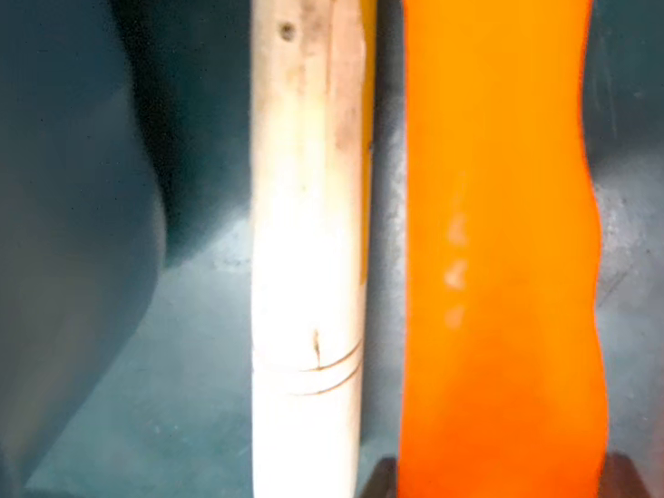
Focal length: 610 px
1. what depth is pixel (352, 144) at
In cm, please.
11.2
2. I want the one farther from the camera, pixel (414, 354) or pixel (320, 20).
pixel (320, 20)
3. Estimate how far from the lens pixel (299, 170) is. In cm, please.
11.2
